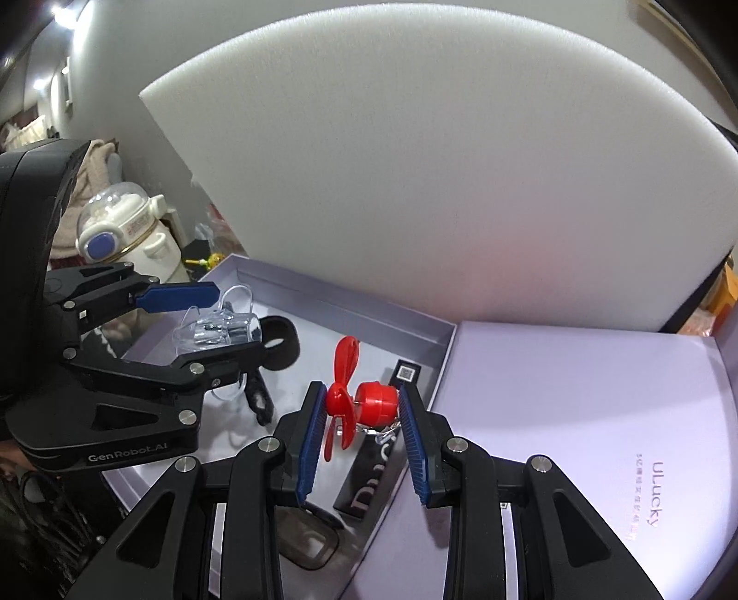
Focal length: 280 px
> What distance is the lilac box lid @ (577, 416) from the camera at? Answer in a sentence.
Looking through the camera, the lilac box lid @ (577, 416) is about 10.8 cm away.
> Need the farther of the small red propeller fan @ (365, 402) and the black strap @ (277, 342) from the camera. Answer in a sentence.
Out of the small red propeller fan @ (365, 402) and the black strap @ (277, 342), the one further from the camera is the black strap.
